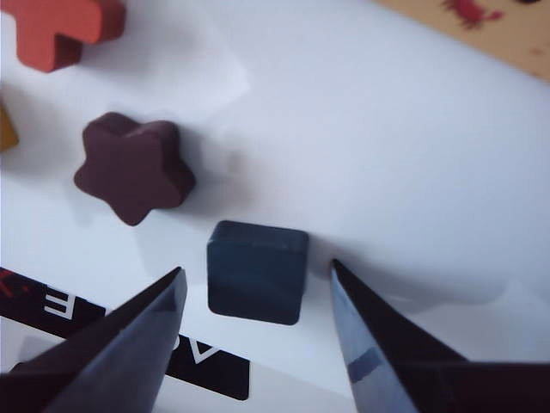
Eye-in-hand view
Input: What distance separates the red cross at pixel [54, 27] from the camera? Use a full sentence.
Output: Measured from the camera, the red cross at pixel [54, 27] is 94 millimeters away.
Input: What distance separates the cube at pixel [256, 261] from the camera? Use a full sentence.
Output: Measured from the camera, the cube at pixel [256, 261] is 118 millimeters away.
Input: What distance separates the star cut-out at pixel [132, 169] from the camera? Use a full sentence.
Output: Measured from the camera, the star cut-out at pixel [132, 169] is 108 millimeters away.
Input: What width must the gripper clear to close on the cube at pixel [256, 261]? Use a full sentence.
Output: The cube at pixel [256, 261] is roughly 30 millimeters across.
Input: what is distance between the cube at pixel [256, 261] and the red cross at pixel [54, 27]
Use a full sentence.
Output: The distance separating the cube at pixel [256, 261] and the red cross at pixel [54, 27] is roughly 80 millimeters.
